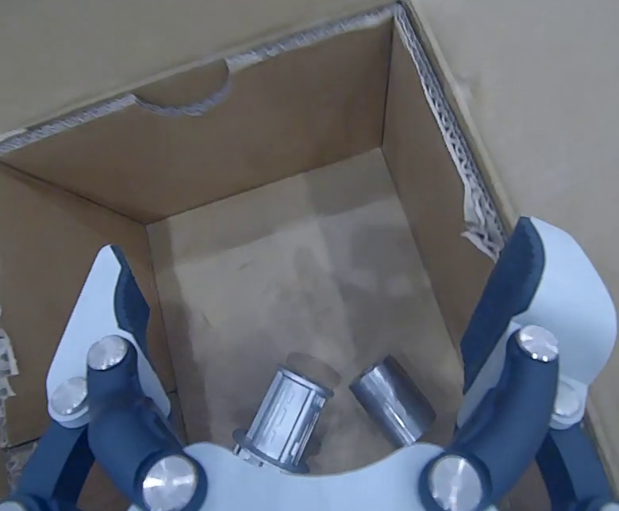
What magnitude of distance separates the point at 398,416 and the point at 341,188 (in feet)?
0.555

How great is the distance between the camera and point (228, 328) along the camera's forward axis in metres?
0.312

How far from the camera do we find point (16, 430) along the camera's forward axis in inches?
6.95

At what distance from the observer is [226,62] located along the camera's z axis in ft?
0.595

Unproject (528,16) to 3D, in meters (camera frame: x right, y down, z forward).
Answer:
(0.088, -0.094, 0.136)

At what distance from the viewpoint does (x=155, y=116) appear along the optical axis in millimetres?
203

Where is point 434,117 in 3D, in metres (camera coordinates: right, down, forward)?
(0.053, -0.057, 0.158)

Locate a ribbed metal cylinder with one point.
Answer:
[290,416]

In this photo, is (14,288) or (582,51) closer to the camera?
(582,51)

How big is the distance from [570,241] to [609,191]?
0.203 feet

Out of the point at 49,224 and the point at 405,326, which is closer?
the point at 49,224

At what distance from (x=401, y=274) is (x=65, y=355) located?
24.0 cm

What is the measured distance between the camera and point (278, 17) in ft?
0.550

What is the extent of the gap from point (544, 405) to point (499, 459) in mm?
14

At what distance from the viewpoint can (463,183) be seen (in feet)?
0.496

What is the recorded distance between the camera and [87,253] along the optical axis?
9.94 inches

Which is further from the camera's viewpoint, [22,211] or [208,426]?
[208,426]

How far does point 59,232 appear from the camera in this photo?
0.235 m

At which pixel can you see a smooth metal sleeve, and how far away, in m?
(390, 402), 0.259 m
